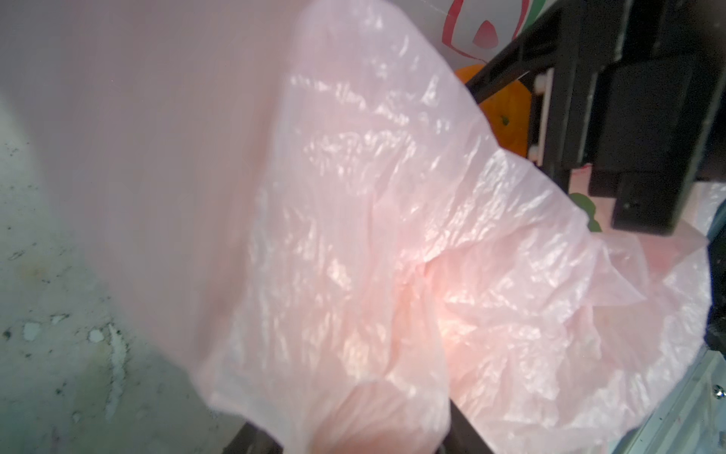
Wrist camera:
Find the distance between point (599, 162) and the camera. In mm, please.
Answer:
91mm
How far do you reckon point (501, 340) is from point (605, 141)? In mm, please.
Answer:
75mm
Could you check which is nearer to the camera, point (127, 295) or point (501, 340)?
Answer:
point (501, 340)
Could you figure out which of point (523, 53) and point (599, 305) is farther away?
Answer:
point (523, 53)
